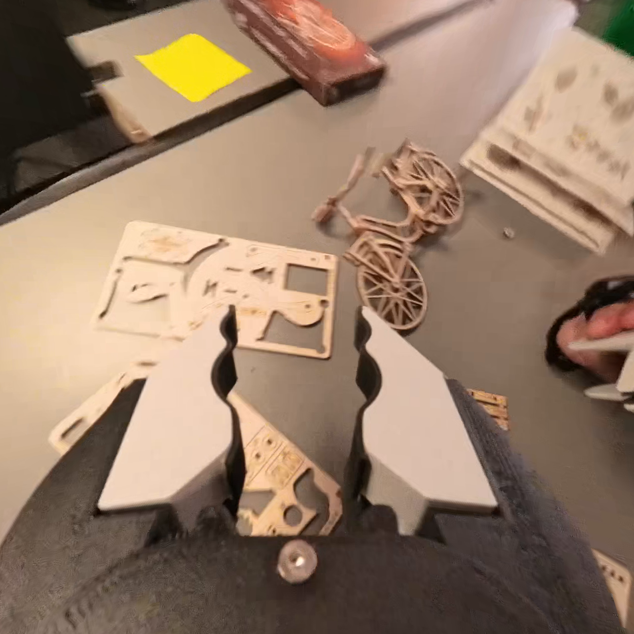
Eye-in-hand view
Estimate the distance between the camera and the spot at pixel (413,236). (in inches) Answer in a sentence.
The spot at pixel (413,236) has a depth from the camera of 11 inches.
Estimate the distance between the camera and the spot at pixel (255,28). (in inches) Answer in a sentence.
The spot at pixel (255,28) has a depth from the camera of 15 inches.
Estimate the distance between the camera and the spot at pixel (121,70). (in inches) Answer in a sentence.
The spot at pixel (121,70) has a depth from the camera of 13 inches.
Estimate the distance between the camera and the spot at pixel (106,80). (in inches) Answer in a sentence.
The spot at pixel (106,80) has a depth from the camera of 12 inches.
Estimate the distance between the camera and the spot at pixel (135,494). (in inches) Answer in a sentence.
The spot at pixel (135,494) has a depth from the camera of 2 inches.
Estimate the distance between the camera and the spot at pixel (6,361). (in inches) Answer in a sentence.
The spot at pixel (6,361) has a depth from the camera of 8 inches.
Kindly provide the distance between the spot at pixel (135,494) and the spot at pixel (121,70). (in inches) Answer in a sentence.
distance from the spot at pixel (135,494) to the spot at pixel (121,70) is roughly 16 inches
Distance from the spot at pixel (6,361) to the spot at pixel (433,495)? (in inches) Answer in a sentence.
As the crow flies, the spot at pixel (433,495) to the spot at pixel (6,361) is 10 inches.
